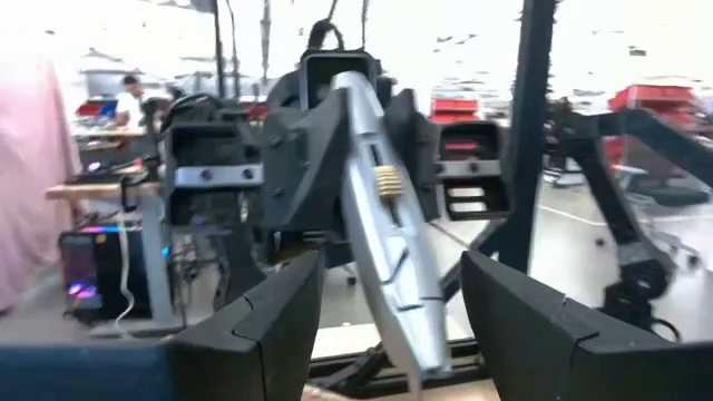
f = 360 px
the silver utility knife at (x=384, y=256) distance from fingertips (cm):
1.4
